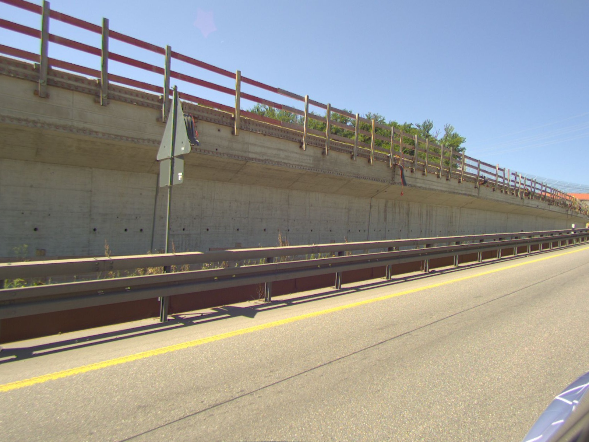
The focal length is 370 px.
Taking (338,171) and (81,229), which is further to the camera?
(338,171)

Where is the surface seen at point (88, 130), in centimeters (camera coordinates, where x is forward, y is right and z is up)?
(752, -439, 185)

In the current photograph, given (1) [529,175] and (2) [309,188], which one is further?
(1) [529,175]

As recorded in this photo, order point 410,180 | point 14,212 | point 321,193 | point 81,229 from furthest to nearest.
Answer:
point 410,180, point 321,193, point 81,229, point 14,212

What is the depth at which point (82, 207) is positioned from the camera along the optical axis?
841 centimetres

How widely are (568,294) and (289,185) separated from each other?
321 inches

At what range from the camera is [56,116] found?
7.10 m

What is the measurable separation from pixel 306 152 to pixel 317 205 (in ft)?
8.60

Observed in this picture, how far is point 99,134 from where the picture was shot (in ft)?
25.2

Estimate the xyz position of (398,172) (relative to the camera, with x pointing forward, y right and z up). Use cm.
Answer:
(1616, 451, 202)

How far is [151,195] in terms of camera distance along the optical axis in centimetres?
954

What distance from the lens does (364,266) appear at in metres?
8.03

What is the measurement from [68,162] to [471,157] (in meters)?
20.3

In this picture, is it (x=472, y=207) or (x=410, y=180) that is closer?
(x=410, y=180)

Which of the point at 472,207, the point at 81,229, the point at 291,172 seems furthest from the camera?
the point at 472,207

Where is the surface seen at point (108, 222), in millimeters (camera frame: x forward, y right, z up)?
(8865, -4636, -28)

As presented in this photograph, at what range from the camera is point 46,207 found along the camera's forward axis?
7924 mm

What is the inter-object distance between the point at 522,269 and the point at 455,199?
1074 cm

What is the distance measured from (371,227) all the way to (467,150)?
8167mm

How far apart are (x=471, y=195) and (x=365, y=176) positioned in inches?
421

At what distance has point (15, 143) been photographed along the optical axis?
23.0 ft

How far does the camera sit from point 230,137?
999cm

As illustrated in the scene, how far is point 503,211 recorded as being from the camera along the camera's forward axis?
29306 mm
